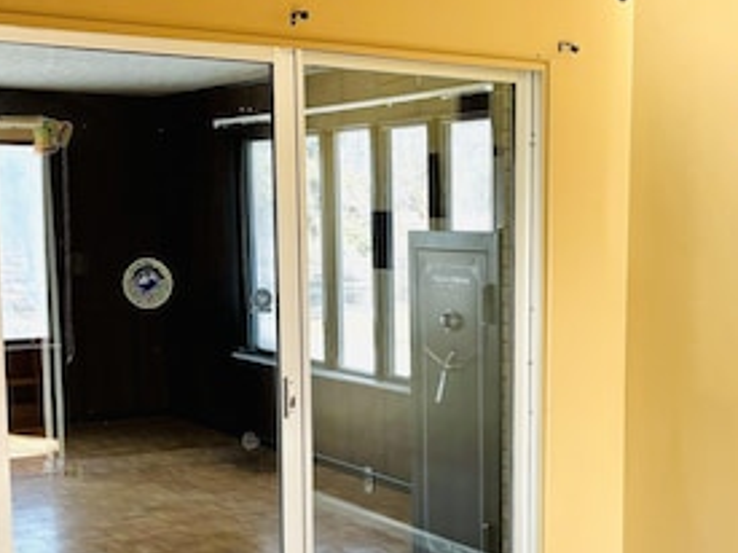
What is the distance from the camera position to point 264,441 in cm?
391

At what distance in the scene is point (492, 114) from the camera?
13.8ft

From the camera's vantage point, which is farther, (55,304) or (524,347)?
(524,347)

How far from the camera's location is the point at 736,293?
3.82 metres

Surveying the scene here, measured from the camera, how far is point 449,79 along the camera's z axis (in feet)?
13.4

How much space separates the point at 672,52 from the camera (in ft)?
13.4

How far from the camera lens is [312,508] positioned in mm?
3850

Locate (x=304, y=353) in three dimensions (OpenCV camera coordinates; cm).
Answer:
(-20, 25, 377)

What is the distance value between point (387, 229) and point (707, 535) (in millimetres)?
1557

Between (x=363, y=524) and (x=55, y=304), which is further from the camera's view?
(x=363, y=524)

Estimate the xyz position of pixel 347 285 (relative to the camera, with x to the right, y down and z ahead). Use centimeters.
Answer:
(-7, 4, 403)

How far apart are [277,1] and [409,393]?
4.95 ft

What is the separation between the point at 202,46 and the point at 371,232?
0.87m

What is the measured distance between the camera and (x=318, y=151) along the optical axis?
3.83 m

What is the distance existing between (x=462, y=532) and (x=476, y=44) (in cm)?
179

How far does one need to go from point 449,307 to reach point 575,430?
655 millimetres

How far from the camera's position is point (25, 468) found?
3530 millimetres

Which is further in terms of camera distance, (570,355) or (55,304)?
(570,355)

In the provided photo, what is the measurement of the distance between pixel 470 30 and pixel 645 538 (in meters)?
1.94

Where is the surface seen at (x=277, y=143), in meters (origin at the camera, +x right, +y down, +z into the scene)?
(-0.27, -0.40, 3.73)

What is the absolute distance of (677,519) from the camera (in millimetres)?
4094
